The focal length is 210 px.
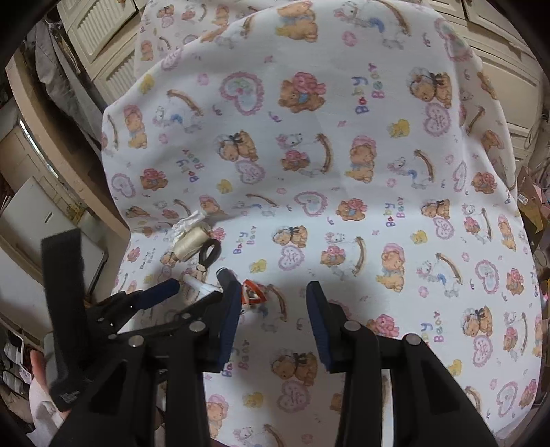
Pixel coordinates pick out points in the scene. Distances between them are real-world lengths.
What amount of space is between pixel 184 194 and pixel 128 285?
0.181 meters

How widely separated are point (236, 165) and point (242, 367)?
0.585 ft

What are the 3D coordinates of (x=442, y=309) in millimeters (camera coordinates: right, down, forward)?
(143, 65, 126)

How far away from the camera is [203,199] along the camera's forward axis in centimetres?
22.2

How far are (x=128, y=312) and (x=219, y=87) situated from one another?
0.212 meters

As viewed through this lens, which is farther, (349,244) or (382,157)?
(349,244)

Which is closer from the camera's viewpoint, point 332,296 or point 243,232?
point 332,296

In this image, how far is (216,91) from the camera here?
0.128 m

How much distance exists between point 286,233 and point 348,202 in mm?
74

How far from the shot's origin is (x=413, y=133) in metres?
0.126

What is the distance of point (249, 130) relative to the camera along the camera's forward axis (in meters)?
0.152

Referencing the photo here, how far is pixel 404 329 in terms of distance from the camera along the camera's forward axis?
13.1 centimetres

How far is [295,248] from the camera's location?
0.213 meters

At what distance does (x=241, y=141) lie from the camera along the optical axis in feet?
0.526

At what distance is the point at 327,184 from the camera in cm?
19.0

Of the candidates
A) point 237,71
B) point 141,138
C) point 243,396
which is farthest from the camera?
point 141,138

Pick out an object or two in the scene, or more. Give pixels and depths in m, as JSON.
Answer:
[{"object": "white cloth", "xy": [343, 179], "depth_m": 0.181}]

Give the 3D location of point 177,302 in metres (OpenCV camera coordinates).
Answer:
(-0.111, 0.081, 0.216)
